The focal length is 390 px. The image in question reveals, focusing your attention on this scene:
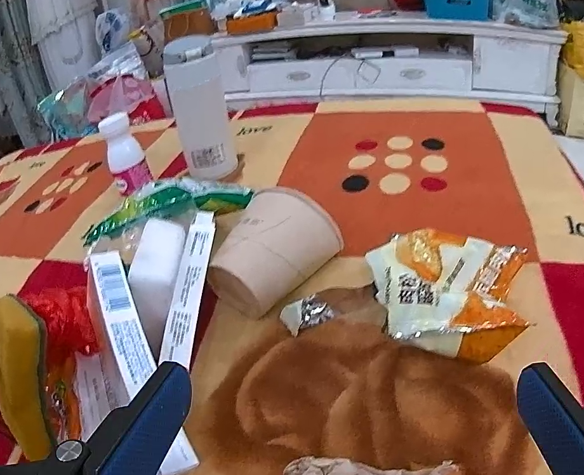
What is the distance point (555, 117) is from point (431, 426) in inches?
73.71

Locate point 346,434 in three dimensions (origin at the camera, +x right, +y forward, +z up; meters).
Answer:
(0.029, 0.203, -0.113)

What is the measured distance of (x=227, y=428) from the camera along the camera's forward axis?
0.220m

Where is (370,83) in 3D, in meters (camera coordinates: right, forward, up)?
(0.349, 1.713, 0.726)

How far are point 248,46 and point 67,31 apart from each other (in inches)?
51.26

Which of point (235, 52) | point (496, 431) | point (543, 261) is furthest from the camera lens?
point (235, 52)

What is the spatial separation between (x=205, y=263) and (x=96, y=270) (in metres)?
0.078

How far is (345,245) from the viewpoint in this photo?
33.0 centimetres

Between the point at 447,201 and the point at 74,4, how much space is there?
2675mm

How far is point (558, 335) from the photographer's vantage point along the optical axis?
219mm

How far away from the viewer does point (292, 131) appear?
0.547 m

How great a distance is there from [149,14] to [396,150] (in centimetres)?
236.7

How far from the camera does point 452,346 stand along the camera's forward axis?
0.210 metres

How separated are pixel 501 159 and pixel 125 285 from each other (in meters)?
0.414

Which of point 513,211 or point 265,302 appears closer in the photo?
point 265,302

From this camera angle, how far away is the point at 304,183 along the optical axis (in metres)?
0.425

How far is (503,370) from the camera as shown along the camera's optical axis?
0.211 metres

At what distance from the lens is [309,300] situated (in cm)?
26.5

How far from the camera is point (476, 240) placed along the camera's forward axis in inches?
10.06

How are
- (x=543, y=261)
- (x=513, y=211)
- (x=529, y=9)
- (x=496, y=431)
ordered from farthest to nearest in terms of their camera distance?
(x=529, y=9) > (x=513, y=211) > (x=543, y=261) > (x=496, y=431)

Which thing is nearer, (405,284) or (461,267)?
(405,284)

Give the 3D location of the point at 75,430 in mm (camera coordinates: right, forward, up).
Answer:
(-150, 211, -124)

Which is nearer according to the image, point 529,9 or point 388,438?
point 388,438
